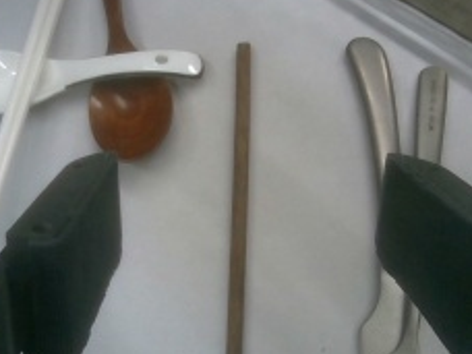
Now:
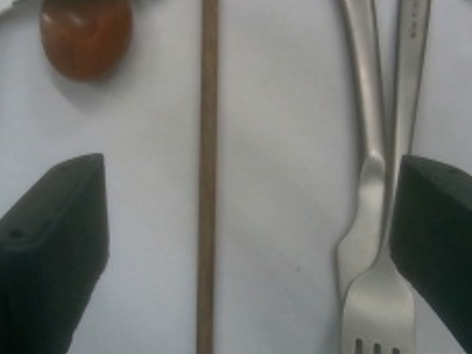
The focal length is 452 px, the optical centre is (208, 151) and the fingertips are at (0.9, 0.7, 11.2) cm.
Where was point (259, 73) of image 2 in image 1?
[287, 159]
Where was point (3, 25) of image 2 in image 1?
[55, 106]
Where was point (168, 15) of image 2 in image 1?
[205, 103]
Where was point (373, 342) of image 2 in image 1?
out of view
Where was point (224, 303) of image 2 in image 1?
out of view
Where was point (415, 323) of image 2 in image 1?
out of view
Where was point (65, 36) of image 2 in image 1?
[110, 118]
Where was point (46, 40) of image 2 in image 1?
[93, 121]
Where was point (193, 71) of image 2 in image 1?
[226, 155]
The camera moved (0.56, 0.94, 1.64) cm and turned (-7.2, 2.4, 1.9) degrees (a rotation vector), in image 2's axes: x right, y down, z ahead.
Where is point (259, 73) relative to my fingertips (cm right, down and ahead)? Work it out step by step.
Same point in image 1: (287, 159)
Lens distortion: small
Corrected for the turn = (287, 159) rotated by (7.2, -2.4, -1.9) degrees = (267, 100)
Parallax in y = 100 - 73 = 27 px
Pixels from centre = 100 - 151 = -51 px
Depth = (focal length × move down - pixels from centre × move ahead) / parallax = (452 × 0.94 - (-51) × 1.64) / 27 = (424.88 - (-83.64)) / 27 = 508.52 / 27 = 18.8 cm
Right of the camera = (x - centre x) × depth / focal length = (259 - 208) × 18.8 / 452 = 2.1 cm
Down from the camera = (y - centre y) × depth / focal length = (73 - 151) × 18.8 / 452 = -3.2 cm
Offset = (right, down, depth) - fingertips = (2.1, -3.2, 18.8) - (0.9, 0.7, 11.2) = (1.2, -3.9, 7.6) cm
If I closed now, would that point be between the fingertips? no
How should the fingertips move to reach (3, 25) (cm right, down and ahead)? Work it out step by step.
Same point in image 1: (55, 106)
Lens distortion: small
Corrected for the turn = (55, 106) rotated by (7.2, -2.4, -1.9) degrees = (28, 52)
Parallax in y = 52 - 25 = 27 px
Pixels from centre = 52 - 151 = -99 px
Depth = (focal length × move down - pixels from centre × move ahead) / parallax = (452 × 0.94 - (-99) × 1.64) / 27 = (424.88 - (-162.36)) / 27 = 587.24 / 27 = 21.7 cm
Right of the camera = (x - centre x) × depth / focal length = (3 - 208) × 21.7 / 452 = -9.8 cm
Down from the camera = (y - centre y) × depth / focal length = (25 - 151) × 21.7 / 452 = -6.0 cm
Offset = (right, down, depth) - fingertips = (-9.8, -6.0, 21.7) - (0.9, 0.7, 11.2) = (-10.7, -6.7, 10.5) cm
If I closed now, would that point be between the fingertips? no
